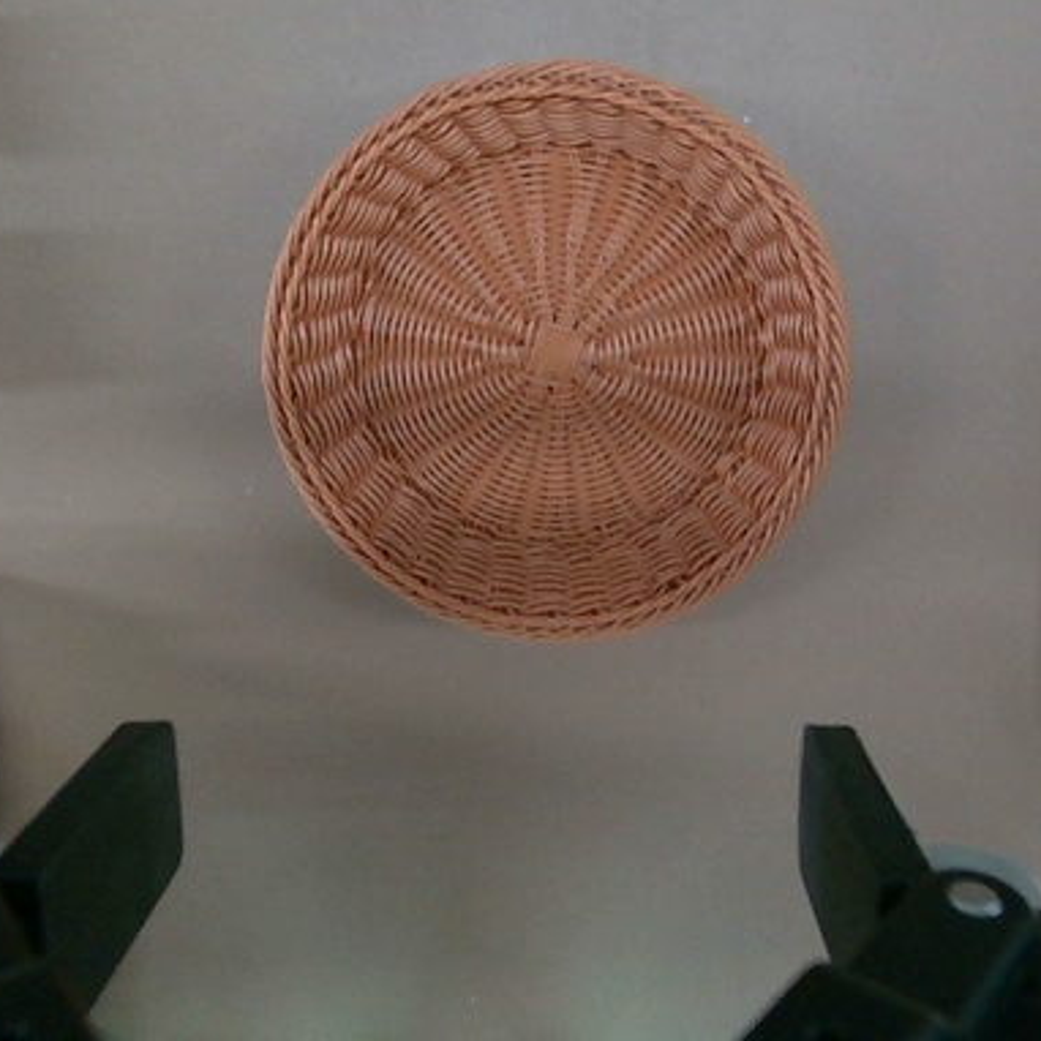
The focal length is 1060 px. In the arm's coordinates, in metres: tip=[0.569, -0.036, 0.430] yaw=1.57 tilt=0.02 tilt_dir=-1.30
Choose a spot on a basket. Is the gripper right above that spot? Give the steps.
Basket: pixel (557, 344)
Where the gripper would land: (561, 367)
Error right in the image: about -0.002 m
Error up in the image: about 0.012 m
Image right, in the arm's axes = (cos(yaw), sin(yaw)) = (cos(1.57), sin(1.57)) = (0.001, 1.000)
Image up, in the arm's axes = (-sin(yaw), cos(yaw)) = (-1.000, 0.001)
Move = error right * image right + error up * image up = -0.002 * (0.001, 1.000) + 0.012 * (-1.000, 0.001) = (-0.012, -0.002) m
Target = tip + move = (0.569, -0.036) + (-0.012, -0.002) = (0.557, -0.038) m
Distance to move = sqrt((-0.012)^2 + (-0.002)^2) = 0.012 m
Lined up (within 0.02 m)? 0.012 < 0.02, so yes
